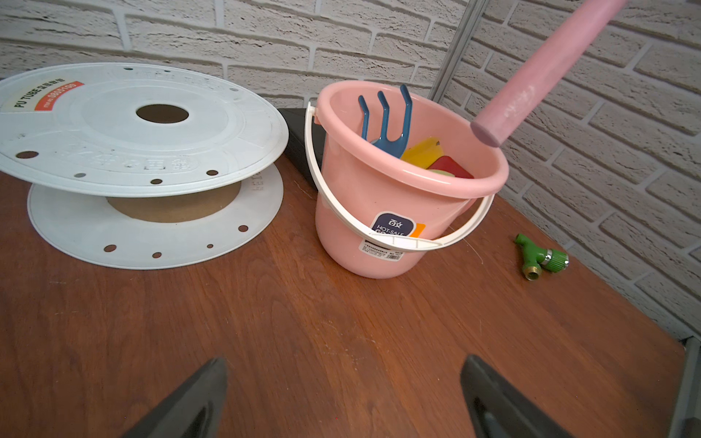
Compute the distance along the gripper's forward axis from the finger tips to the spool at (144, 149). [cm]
19.3 cm
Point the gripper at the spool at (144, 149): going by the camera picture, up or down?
up
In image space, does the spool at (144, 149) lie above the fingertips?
yes
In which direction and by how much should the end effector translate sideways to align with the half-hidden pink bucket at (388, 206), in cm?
4.1 cm to the right
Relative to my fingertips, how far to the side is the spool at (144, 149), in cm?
20.3 cm to the left
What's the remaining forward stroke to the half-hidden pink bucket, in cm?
15.4 cm
